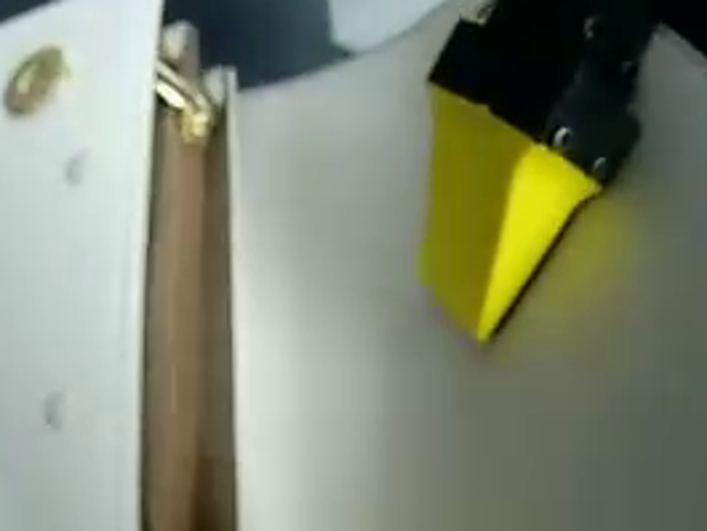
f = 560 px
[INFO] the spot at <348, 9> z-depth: 39 cm
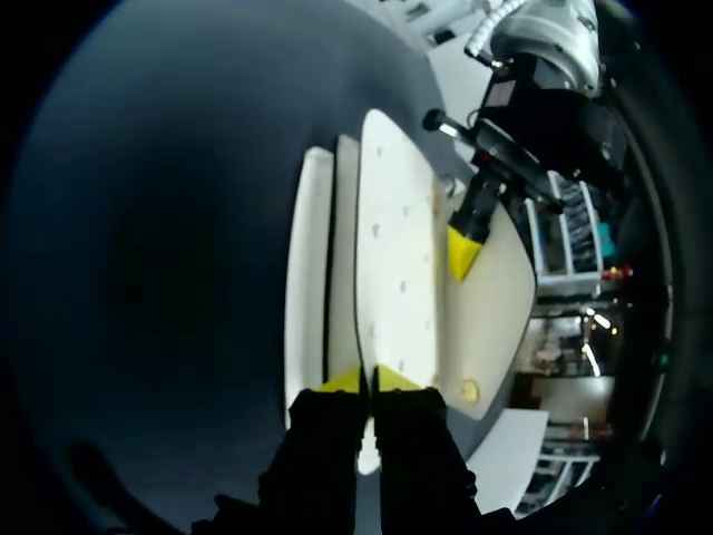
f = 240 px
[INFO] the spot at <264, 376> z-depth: 12 cm
